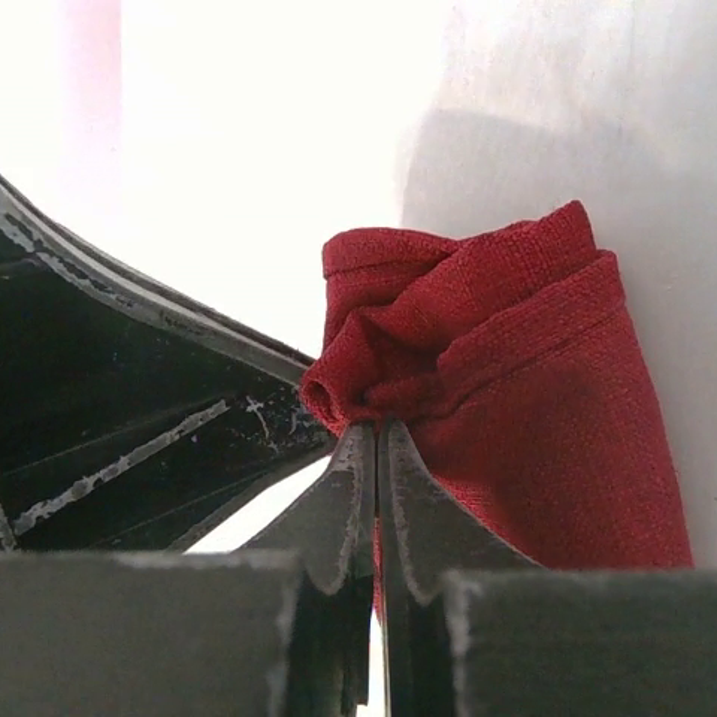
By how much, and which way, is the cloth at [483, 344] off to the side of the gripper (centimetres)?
right 2.0 cm
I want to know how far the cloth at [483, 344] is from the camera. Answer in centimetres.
12.1 cm
